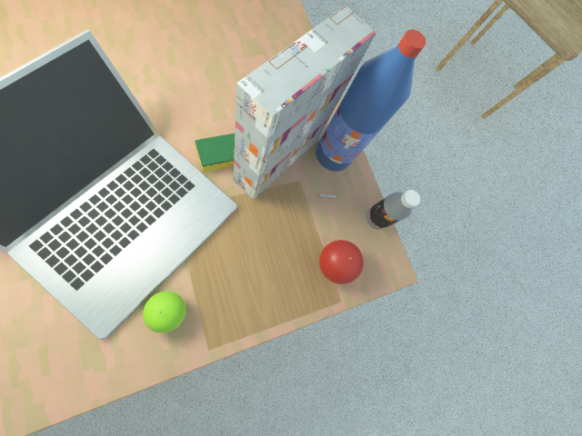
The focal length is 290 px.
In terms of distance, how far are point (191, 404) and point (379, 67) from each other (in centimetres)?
115.6

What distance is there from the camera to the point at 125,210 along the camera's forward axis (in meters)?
0.53

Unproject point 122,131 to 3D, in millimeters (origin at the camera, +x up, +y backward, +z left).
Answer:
(155, -526, 302)

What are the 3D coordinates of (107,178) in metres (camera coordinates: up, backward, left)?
(0.073, -0.544, 0.339)

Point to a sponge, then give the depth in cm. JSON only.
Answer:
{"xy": [215, 152], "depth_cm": 57.9}

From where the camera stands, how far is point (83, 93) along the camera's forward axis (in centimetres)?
45.4

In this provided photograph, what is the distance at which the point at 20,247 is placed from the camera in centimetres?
48.6

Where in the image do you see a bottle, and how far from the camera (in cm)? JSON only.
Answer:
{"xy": [392, 209], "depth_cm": 55.0}

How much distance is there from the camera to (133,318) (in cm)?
50.2

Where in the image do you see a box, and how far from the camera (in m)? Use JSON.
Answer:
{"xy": [294, 98], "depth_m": 0.345}

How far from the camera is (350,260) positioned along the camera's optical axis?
1.727 ft

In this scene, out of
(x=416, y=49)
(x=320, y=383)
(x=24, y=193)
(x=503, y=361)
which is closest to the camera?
(x=416, y=49)

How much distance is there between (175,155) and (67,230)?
22.6 cm

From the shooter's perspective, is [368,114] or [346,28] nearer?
[346,28]

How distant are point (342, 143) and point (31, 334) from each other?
612 millimetres

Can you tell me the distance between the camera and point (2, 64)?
0.57m

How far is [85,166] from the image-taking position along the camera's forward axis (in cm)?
50.8

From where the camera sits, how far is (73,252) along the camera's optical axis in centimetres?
50.0

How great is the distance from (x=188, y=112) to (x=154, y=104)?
70 millimetres

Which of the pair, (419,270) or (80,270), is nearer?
(80,270)
